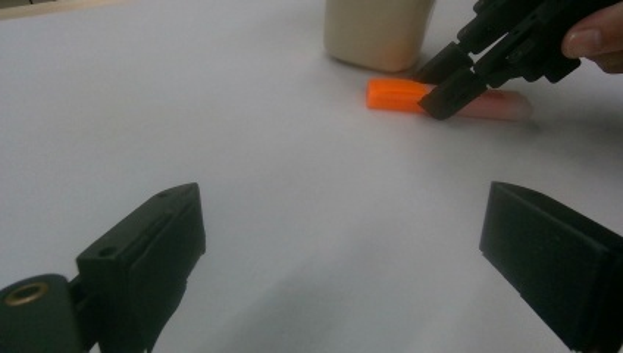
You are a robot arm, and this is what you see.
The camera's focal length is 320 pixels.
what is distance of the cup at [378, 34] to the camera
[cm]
24 cm, roughly.

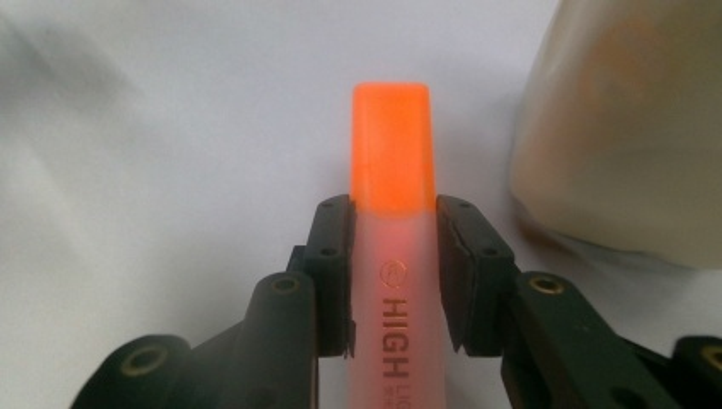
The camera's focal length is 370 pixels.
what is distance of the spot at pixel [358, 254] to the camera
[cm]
8 cm, roughly.

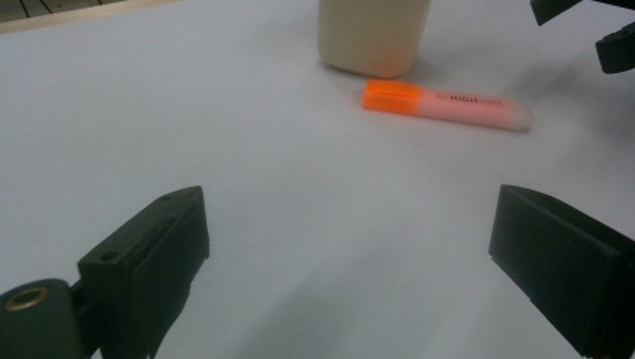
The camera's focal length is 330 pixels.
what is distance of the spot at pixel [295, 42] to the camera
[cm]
31 cm, roughly.

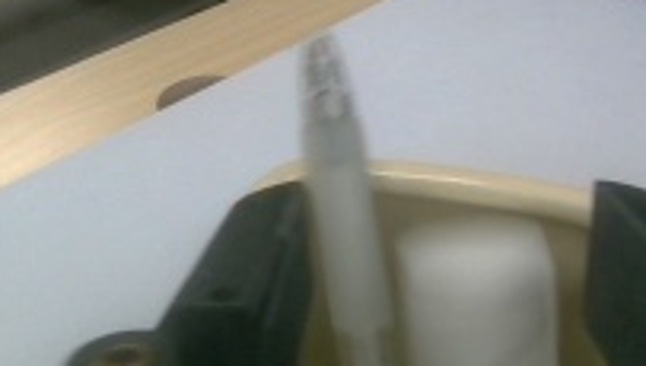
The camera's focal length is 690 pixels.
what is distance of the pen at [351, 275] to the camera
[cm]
10 cm, roughly.

